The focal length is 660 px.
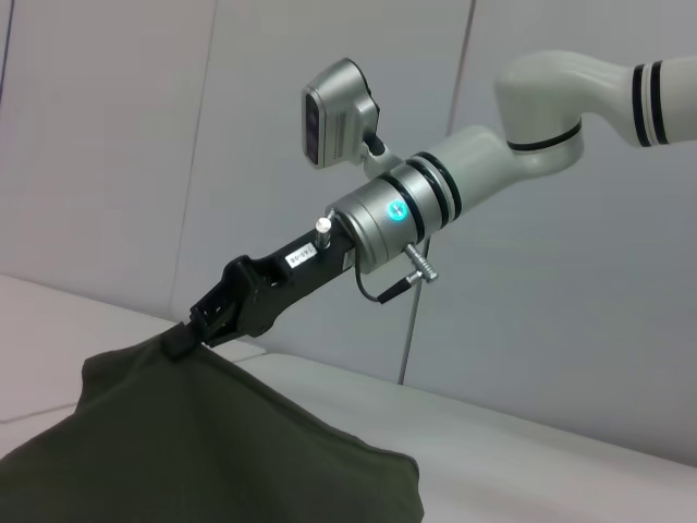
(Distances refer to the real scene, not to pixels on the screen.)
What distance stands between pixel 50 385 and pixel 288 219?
0.404 metres

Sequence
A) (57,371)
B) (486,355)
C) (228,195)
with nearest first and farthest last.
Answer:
(57,371)
(486,355)
(228,195)

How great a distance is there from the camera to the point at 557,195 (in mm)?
795

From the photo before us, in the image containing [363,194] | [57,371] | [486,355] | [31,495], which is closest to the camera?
[31,495]

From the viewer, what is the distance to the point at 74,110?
105.1 centimetres

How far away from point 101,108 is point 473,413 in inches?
28.21

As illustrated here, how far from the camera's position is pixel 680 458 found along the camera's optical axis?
74.5cm

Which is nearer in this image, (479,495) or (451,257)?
(479,495)

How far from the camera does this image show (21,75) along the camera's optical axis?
108.0 cm

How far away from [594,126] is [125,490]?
64.0cm

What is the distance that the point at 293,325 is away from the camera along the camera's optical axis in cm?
93.6

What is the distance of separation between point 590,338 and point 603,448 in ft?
0.410

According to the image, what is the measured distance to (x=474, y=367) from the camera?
0.836 metres

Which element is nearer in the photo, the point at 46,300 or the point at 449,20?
the point at 449,20

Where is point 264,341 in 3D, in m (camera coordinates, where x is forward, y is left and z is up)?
(0.950, 0.110, -0.109)

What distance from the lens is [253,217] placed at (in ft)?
3.131

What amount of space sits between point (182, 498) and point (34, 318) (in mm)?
550

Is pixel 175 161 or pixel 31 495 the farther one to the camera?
pixel 175 161

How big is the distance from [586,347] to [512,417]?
121 mm

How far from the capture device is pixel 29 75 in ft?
3.529

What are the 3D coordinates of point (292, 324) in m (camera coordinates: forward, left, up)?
(0.937, 0.068, -0.083)

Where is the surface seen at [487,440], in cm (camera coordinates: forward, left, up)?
(69.4, -15.3, -18.3)

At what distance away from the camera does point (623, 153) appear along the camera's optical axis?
2.512ft
